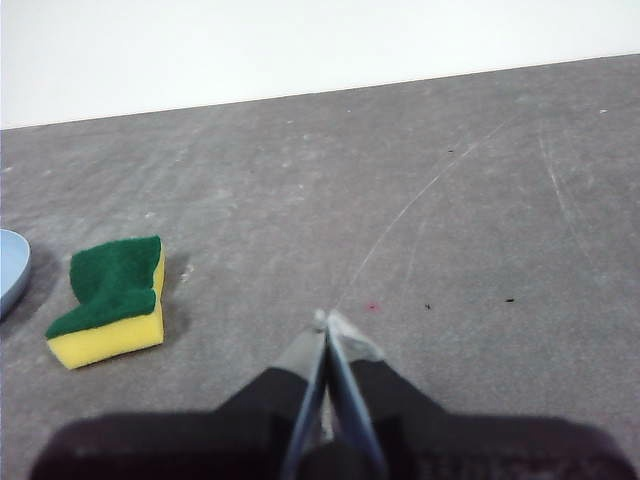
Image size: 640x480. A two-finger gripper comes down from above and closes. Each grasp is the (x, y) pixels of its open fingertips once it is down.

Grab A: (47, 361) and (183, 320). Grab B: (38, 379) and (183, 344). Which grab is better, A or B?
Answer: A

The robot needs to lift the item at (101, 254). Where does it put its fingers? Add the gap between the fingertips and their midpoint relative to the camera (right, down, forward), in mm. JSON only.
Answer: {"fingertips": [[48, 357], [181, 312]], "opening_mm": 86, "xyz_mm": [-142, 65, 305]}

